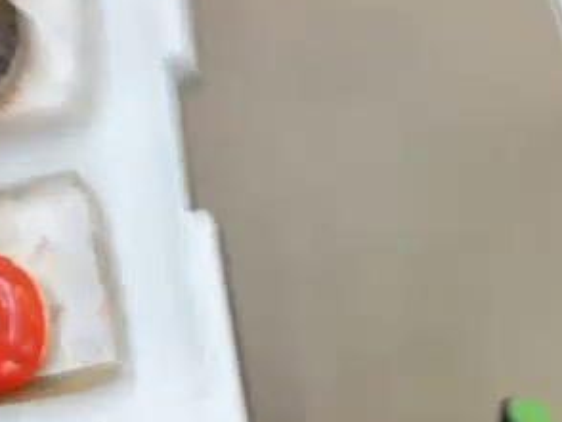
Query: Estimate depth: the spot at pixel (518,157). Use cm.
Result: 41.4 cm.
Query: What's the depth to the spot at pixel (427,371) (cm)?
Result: 40.4 cm.
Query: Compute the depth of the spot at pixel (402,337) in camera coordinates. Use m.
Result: 0.408 m.
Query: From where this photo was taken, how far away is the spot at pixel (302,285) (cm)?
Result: 41.8 cm.
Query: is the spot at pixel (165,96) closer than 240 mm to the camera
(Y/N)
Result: N.
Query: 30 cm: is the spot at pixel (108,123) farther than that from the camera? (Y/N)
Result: Y.
